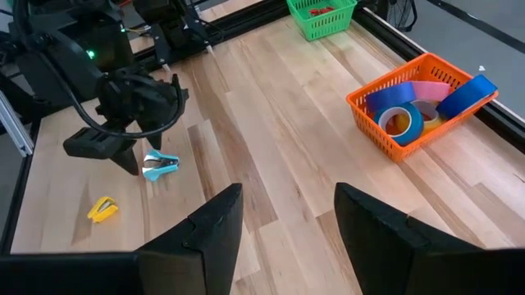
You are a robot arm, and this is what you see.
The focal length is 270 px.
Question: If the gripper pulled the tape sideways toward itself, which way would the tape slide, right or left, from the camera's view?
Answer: left

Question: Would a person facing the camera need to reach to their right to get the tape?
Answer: no

